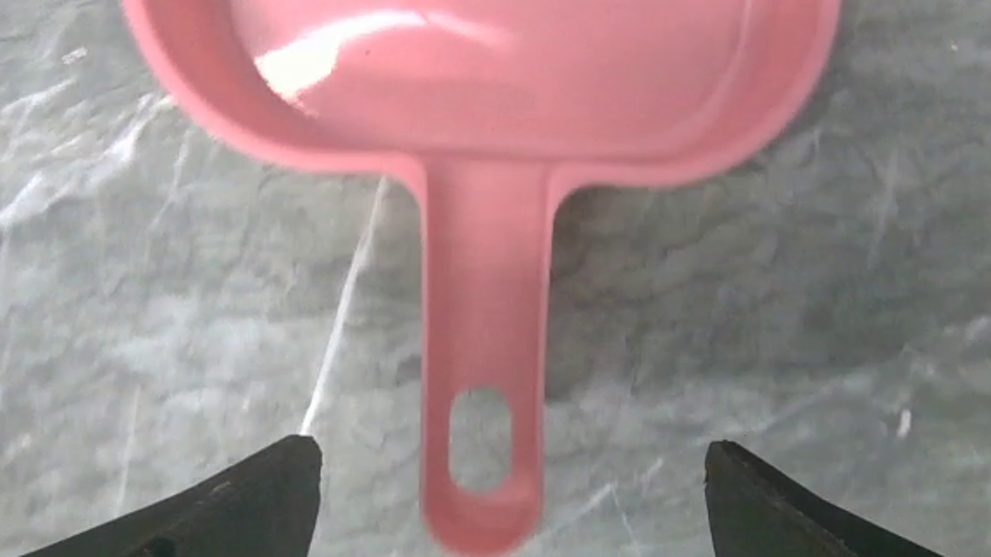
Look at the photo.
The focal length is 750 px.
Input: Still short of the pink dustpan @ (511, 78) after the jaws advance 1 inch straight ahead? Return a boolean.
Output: True
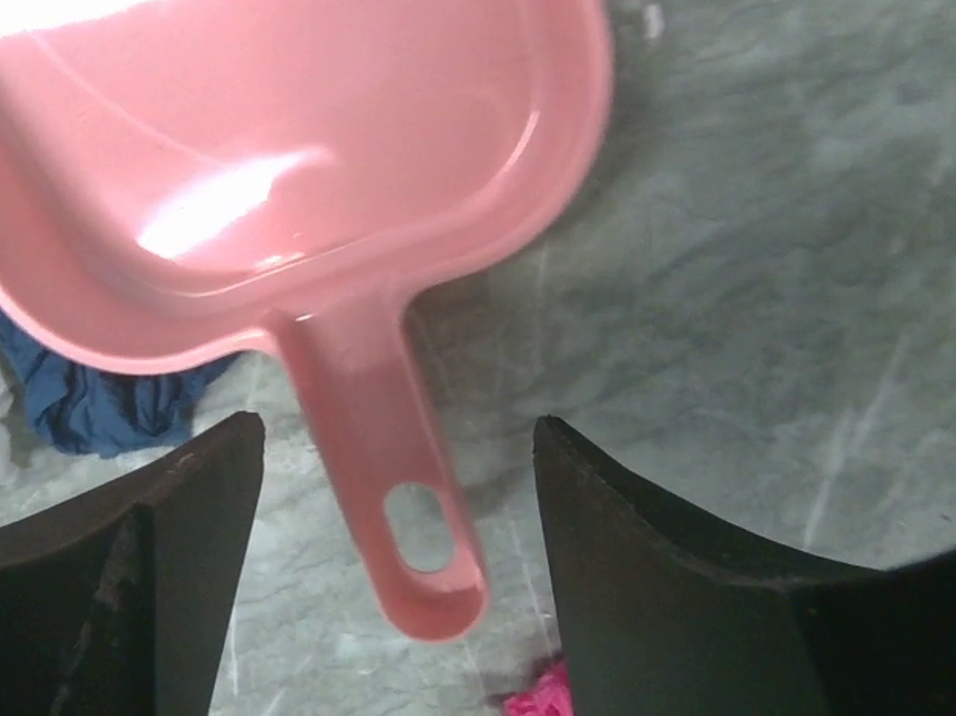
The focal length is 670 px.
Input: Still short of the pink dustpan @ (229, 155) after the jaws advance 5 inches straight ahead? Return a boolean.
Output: False
